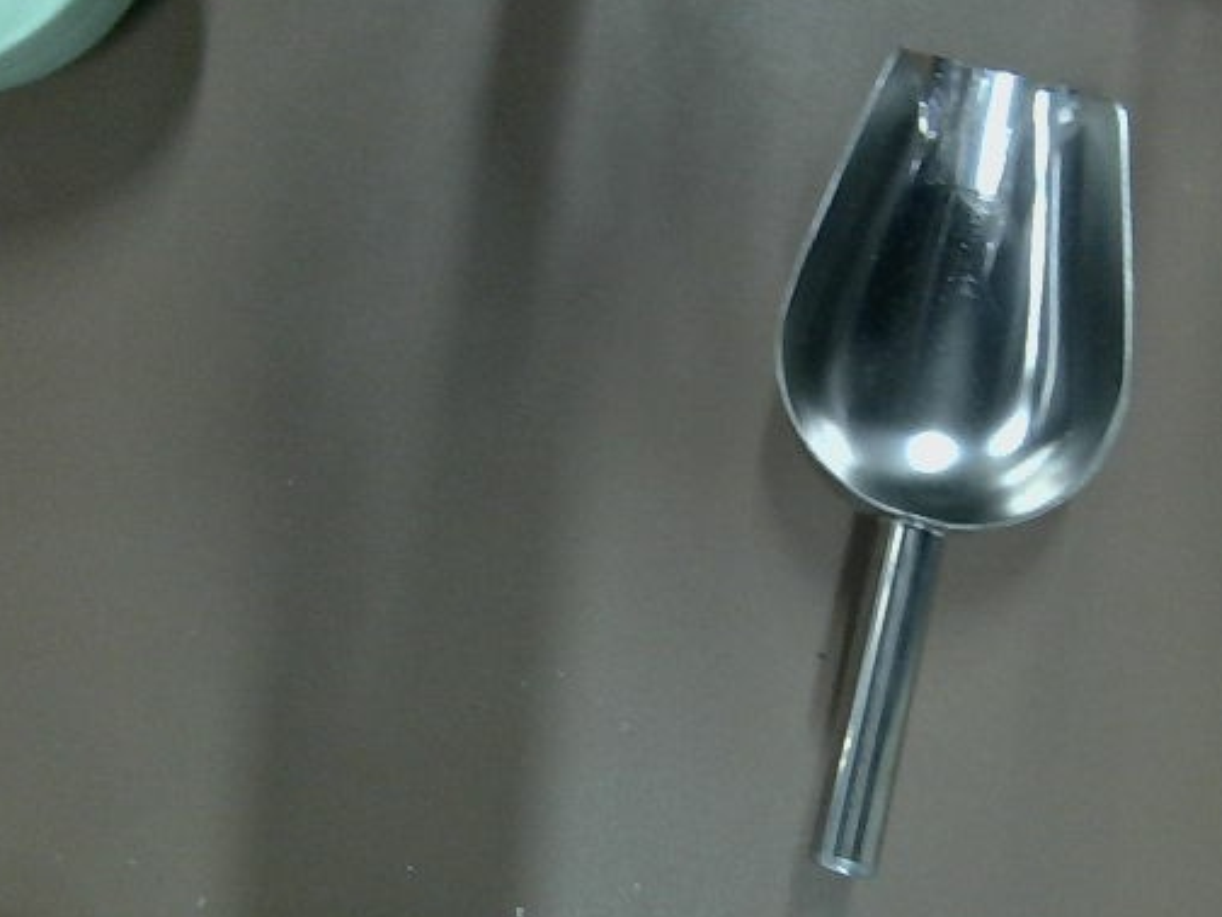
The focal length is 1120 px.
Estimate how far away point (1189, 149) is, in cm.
34.1
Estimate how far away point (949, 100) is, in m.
0.321
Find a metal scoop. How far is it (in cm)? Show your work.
Pixel: (954, 340)
Edge pixels: (844, 874), (1015, 75)
Apparent size = sqrt((1015 - 844)^2 + (874 - 75)^2) = 817 px
Actual size: about 23.0 cm
Depth = focal length * actual size / apparent size = 1120 * 23.0 / 817 = 31.5 cm
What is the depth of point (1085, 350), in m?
0.308
